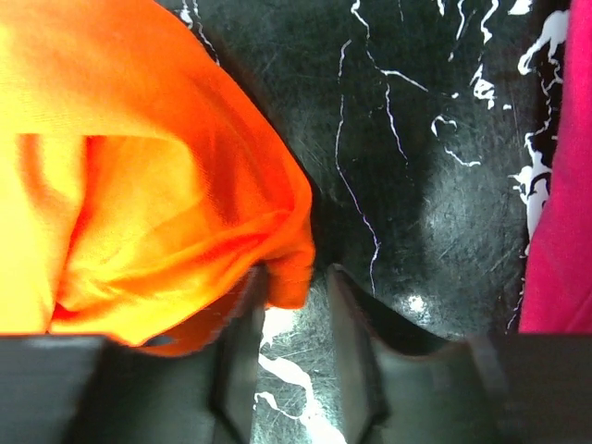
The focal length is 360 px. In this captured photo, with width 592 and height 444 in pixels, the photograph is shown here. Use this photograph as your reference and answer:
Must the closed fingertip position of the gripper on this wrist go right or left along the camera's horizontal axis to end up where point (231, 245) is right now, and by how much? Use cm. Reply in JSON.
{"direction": "left", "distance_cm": 2.3}

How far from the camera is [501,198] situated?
131 millimetres

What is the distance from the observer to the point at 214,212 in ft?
0.422

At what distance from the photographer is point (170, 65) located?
0.385ft

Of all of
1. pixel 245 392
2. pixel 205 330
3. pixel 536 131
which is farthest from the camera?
pixel 536 131

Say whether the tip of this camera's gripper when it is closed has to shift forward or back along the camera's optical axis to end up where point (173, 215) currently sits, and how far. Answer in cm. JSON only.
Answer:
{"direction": "back", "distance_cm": 2.1}

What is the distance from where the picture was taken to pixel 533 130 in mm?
123

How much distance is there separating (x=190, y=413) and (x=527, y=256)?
130 millimetres

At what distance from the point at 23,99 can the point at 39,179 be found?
0.029 metres

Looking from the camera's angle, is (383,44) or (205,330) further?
(383,44)

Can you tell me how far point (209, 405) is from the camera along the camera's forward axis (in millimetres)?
65

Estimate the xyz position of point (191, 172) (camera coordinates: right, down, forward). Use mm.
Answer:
(-37, -18, 122)

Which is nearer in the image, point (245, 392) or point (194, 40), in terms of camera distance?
point (245, 392)

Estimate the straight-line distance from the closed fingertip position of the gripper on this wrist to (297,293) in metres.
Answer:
0.009

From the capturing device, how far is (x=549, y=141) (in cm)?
12.3

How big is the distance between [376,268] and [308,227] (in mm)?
33

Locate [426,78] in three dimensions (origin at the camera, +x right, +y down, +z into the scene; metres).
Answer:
(0.044, -0.051, 0.125)

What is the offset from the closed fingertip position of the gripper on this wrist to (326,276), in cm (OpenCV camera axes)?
(1.3, 0.2, 0.4)

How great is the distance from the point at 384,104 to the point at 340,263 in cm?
6.4

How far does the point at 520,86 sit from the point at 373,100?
0.159 ft

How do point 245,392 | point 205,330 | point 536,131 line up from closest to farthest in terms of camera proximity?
1. point 205,330
2. point 245,392
3. point 536,131

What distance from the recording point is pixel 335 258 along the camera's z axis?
0.493ft

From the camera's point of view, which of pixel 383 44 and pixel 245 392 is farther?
pixel 383 44

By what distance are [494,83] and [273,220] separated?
0.089 meters

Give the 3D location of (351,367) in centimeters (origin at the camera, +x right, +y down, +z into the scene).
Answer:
(1.4, 3.8, 9.7)

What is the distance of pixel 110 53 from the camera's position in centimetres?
11.0

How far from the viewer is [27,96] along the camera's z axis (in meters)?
0.104
